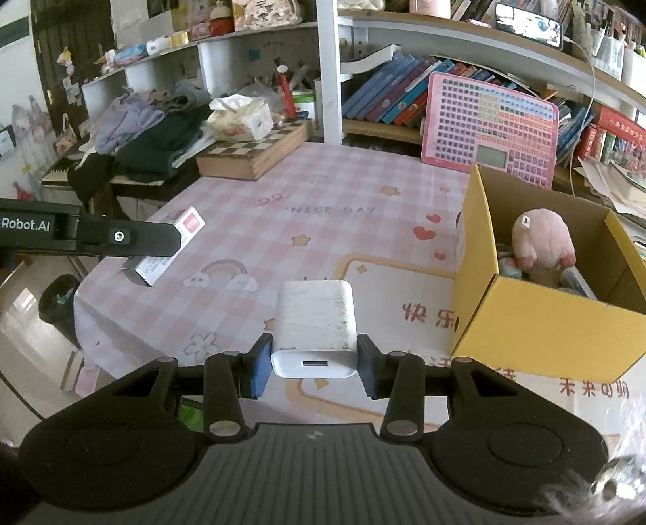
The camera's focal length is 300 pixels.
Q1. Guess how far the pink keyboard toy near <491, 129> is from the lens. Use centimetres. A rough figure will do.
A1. 52 centimetres.

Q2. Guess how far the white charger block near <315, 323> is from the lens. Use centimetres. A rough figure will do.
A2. 13 centimetres.

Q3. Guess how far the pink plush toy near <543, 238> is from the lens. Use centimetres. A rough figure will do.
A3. 27 centimetres.

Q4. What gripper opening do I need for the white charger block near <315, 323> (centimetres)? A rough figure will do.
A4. 4 centimetres.

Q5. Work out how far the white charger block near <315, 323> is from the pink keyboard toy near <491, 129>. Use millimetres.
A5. 629 millimetres.

